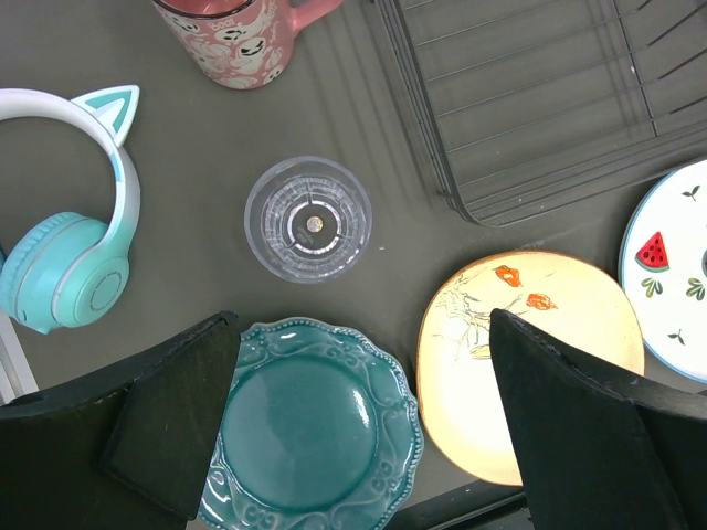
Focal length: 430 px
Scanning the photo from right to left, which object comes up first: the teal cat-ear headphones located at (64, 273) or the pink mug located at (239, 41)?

The pink mug

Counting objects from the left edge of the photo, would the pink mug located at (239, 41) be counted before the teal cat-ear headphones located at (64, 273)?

No

